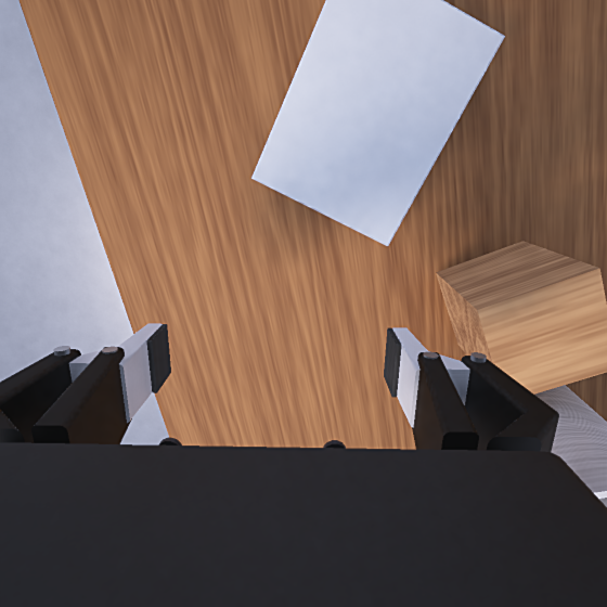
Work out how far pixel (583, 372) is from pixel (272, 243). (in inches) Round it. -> I get 6 in.
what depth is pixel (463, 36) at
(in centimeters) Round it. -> Depth: 16 cm.
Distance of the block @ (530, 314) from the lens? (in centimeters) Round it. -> Approximately 17 cm.
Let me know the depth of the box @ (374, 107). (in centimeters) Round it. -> 17 cm or so.
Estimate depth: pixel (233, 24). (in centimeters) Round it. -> 20 cm.
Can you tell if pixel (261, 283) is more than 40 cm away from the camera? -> no
